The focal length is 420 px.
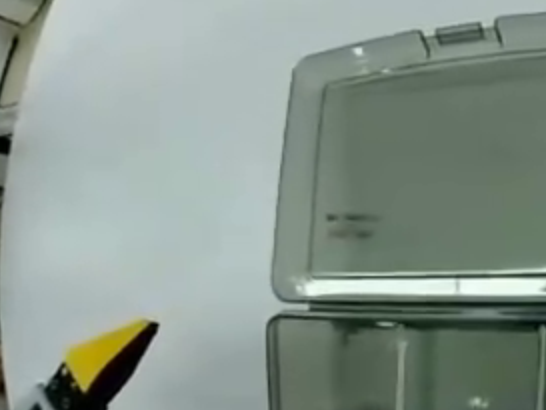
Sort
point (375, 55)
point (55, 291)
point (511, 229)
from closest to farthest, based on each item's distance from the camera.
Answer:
point (511, 229), point (375, 55), point (55, 291)

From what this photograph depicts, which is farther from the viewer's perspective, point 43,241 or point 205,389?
point 43,241

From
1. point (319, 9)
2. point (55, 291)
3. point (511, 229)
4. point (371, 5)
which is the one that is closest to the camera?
point (511, 229)

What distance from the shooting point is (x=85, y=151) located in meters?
0.407

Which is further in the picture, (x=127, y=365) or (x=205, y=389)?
(x=205, y=389)

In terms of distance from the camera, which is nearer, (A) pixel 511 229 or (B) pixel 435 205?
(A) pixel 511 229

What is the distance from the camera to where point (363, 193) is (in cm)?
17.4

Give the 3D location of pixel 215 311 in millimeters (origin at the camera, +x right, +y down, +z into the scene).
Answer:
(-37, 63, 254)

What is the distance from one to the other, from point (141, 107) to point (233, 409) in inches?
9.80

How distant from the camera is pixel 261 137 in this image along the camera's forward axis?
252mm

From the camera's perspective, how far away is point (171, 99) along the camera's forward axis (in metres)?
0.320

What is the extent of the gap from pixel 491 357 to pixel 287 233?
0.103 m

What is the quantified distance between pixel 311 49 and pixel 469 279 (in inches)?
6.56

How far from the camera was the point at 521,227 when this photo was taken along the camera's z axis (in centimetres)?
13.1

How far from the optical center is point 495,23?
145 millimetres

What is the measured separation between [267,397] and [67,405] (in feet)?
0.368

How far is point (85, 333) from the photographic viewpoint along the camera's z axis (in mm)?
363

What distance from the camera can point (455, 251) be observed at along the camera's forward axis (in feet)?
0.471

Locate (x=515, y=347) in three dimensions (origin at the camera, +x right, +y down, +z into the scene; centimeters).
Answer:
(9.7, 5.8, 14.5)

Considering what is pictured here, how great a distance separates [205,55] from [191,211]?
118 millimetres

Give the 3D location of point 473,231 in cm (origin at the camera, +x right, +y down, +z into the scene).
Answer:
(7.2, 0.8, 14.2)

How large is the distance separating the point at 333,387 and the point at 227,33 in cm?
24.7

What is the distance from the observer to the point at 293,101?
0.199 meters
